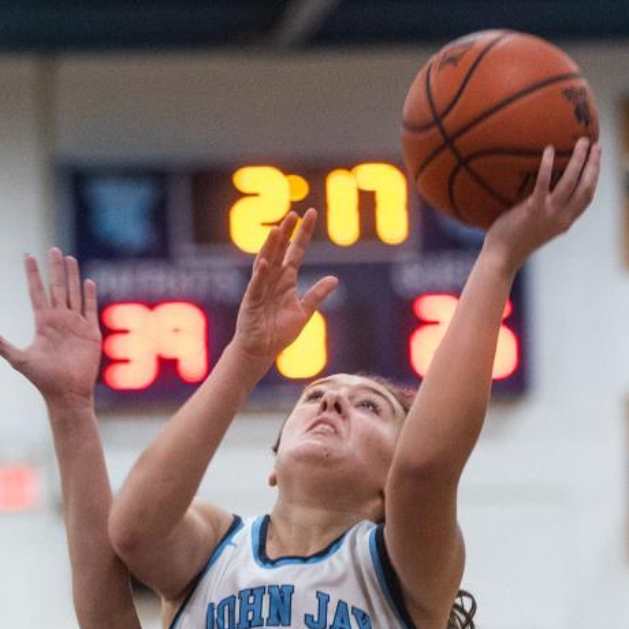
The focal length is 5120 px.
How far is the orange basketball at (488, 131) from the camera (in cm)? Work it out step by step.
Opposite edges: (414, 186), (576, 64)
Physical size ≈ 26.6 cm
Size in the image = sqrt((576 - 414)^2 + (186 - 64)^2) = 203 px
Distance = focal length * physical size / size in the image = 5120 * 26.6 / 203 = 670.9 cm
